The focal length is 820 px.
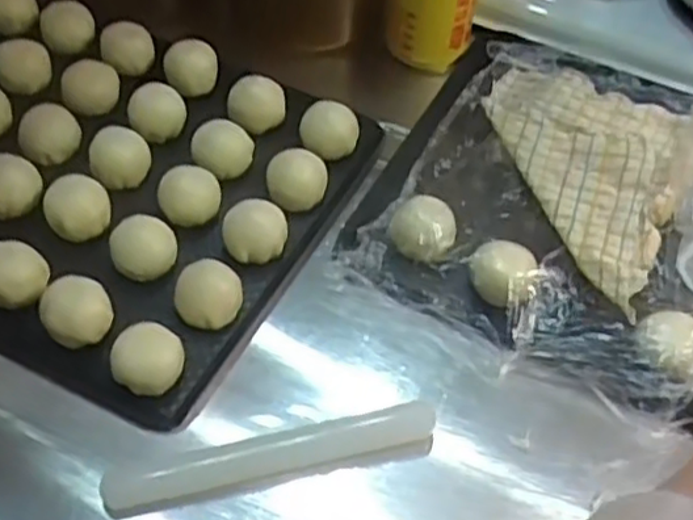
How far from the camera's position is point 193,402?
1.934 ft

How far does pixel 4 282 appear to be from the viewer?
0.614 metres

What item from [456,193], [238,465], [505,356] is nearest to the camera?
[238,465]

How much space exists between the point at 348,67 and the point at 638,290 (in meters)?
0.427

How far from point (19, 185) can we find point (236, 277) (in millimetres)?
209

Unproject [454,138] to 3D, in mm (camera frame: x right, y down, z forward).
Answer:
(100, -112, 761)

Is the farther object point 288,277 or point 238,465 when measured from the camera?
point 288,277

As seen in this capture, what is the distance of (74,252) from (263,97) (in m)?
0.231

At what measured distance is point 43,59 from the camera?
2.557ft

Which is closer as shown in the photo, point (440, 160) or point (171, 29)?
point (440, 160)

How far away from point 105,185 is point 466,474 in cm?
39.0

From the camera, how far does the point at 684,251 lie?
0.645m

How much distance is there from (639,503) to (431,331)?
1.288 ft

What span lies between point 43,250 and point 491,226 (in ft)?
1.214

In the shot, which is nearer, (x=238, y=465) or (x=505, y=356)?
(x=238, y=465)

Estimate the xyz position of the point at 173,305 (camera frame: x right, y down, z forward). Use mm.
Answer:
(-133, 35, 629)

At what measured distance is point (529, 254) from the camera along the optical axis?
63.3 centimetres

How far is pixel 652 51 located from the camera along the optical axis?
0.819m

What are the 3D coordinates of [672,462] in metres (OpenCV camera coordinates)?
(0.231, 0.144, 0.579)

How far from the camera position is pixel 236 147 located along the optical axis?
724mm

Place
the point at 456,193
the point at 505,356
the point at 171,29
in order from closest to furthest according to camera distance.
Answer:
the point at 505,356
the point at 456,193
the point at 171,29

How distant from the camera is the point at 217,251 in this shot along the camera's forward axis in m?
0.661

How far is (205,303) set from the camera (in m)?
0.613
